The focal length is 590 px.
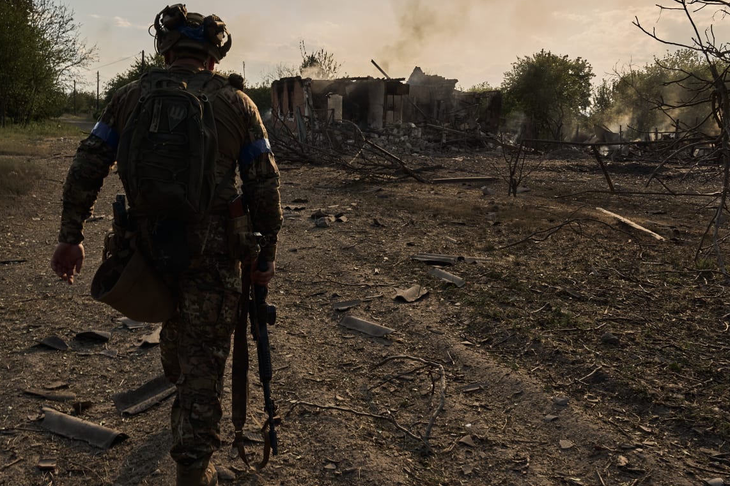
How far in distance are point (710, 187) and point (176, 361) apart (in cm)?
1346

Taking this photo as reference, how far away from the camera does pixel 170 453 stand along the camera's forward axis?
2.51 metres

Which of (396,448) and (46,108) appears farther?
(46,108)

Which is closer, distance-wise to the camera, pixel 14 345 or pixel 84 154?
pixel 84 154

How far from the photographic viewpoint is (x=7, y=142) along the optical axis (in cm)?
2050

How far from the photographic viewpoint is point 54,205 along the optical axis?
9896 mm

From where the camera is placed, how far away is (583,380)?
357 cm

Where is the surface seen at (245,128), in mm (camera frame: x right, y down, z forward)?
(-499, -481, 2443)

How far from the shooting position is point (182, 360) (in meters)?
2.36

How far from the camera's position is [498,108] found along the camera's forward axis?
29.0 meters

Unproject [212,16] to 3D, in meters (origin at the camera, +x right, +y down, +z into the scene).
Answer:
(-0.65, -0.97, 2.47)

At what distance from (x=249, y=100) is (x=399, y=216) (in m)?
6.27

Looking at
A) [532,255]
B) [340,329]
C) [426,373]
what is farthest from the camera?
[532,255]

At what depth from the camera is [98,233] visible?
25.3ft

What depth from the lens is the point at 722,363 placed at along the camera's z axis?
373 centimetres

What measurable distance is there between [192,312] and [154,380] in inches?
49.8

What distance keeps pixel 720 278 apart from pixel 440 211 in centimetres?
424

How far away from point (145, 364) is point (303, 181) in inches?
380

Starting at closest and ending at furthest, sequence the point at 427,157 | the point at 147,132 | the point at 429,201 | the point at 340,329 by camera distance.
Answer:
the point at 147,132 → the point at 340,329 → the point at 429,201 → the point at 427,157

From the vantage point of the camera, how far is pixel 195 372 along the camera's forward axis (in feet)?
7.72

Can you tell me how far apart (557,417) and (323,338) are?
5.58ft

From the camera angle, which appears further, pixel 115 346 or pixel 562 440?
pixel 115 346

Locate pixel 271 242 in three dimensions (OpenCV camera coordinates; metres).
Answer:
(-0.41, 0.00, 2.57)
